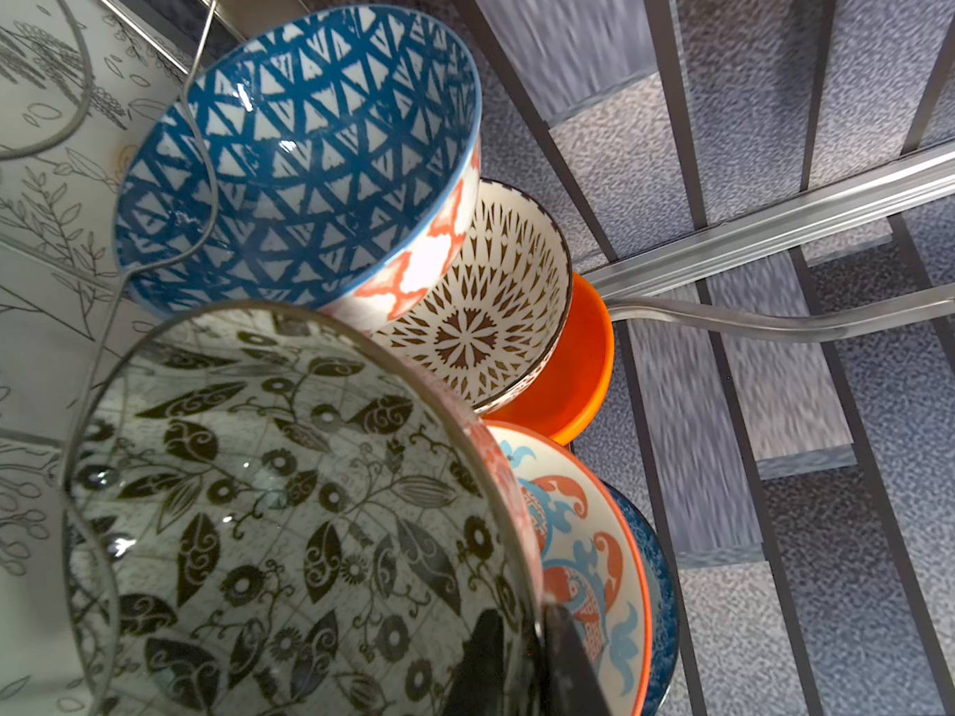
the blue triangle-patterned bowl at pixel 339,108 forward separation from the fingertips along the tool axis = 138 mm
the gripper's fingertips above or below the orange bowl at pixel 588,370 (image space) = below
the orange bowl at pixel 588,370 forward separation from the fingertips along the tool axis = 166 mm
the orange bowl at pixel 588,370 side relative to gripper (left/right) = right
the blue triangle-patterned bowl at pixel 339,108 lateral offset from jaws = left by 70 mm
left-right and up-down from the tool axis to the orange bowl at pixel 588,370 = right by 37 mm; down by 27 mm
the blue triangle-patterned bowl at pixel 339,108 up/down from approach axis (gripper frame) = up by 92 mm
